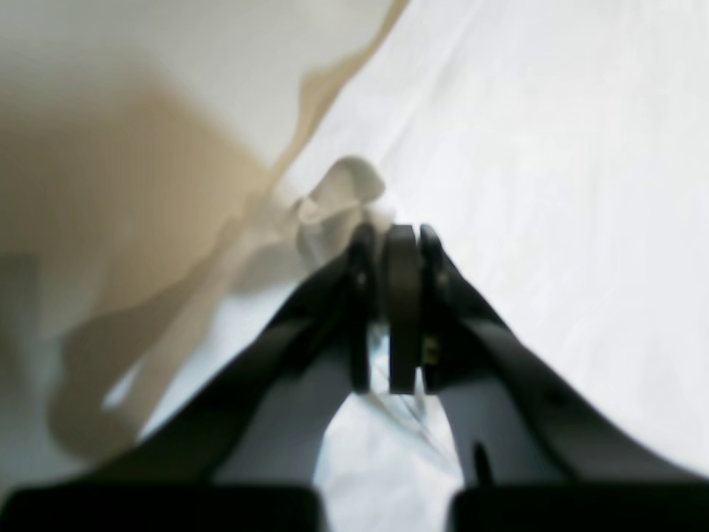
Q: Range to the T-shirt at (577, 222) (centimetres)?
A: approximately 19.1 centimetres
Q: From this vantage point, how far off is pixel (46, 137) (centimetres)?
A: approximately 16.0 centimetres
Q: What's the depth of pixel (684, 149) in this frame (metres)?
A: approximately 0.209 metres
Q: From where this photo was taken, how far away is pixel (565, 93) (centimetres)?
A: approximately 20.3 centimetres
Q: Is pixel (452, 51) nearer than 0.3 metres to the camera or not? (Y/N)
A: Y
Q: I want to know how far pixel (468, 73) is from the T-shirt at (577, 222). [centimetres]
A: approximately 9.1 centimetres
